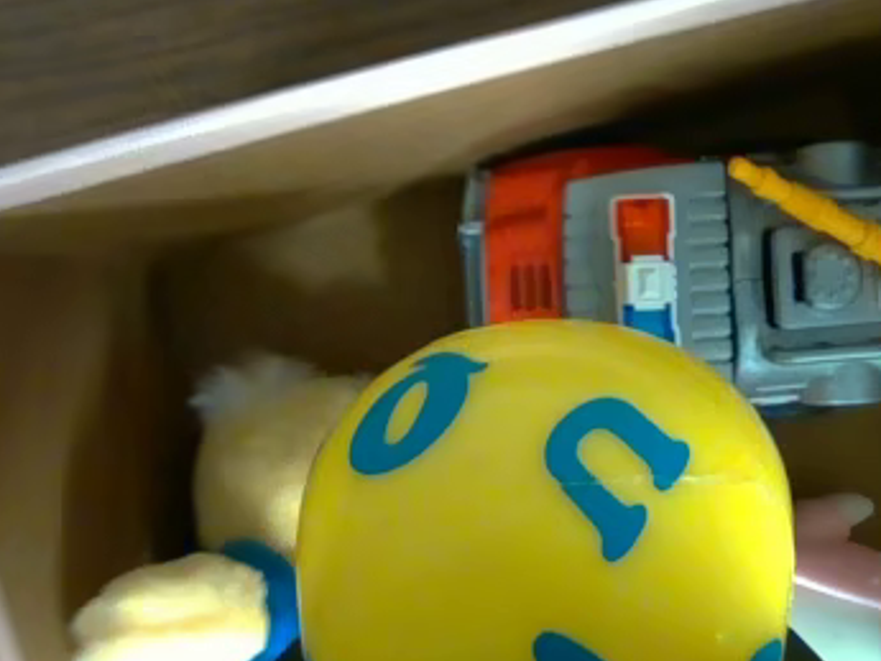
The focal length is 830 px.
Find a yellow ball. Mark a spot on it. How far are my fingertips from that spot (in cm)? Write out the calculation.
Where the fingertips would meet: at (545, 626), depth ≈ 9.5 cm
Yellow ball: at (547, 557), depth ≈ 6.9 cm
Forward = object depth − fingertip depth = 6.9 − 9.5 = -2.6 cm
Right of the fingertips ≈ 0.0 cm
Down from the fingertips ≈ -1.5 cm
Distance = √(forward² + right² + down²) = √((-2.6)² + 0.0² + (-1.5)²) = 3.0 cm
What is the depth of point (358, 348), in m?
0.209
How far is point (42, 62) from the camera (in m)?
0.207
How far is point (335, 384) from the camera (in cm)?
17.4
